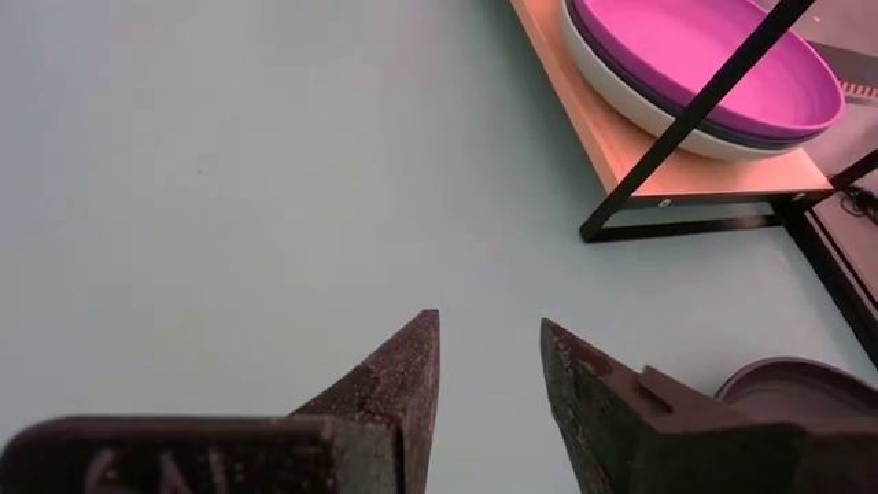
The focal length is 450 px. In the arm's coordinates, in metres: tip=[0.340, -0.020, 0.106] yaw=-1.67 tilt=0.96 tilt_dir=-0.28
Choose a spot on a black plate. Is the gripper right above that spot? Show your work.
Black plate: at (804, 391)
Spot straight below the gripper: (404, 422)
Error right in the picture ≈ 0.229 m
Error up in the picture ≈ 0.026 m
Picture right, in the arm's axes = (cos(yaw), sin(yaw)) = (cos(-1.67), sin(-1.67)) = (-0.099, -0.995)
Picture up, in the arm's axes = (-sin(yaw), cos(yaw)) = (0.995, -0.099)
Move = error right · picture right + error up · picture up = 0.229 · (-0.099, -0.995) + 0.026 · (0.995, -0.099) = (0.003, -0.230) m
Target = tip + move = (0.340, -0.020) + (0.003, -0.230) = (0.343, -0.250) m
Distance to move = √(0.003² + (-0.230)²) = 0.230 m
Lined up (within 0.02 m)? 0.230 ≥ 0.02, so no
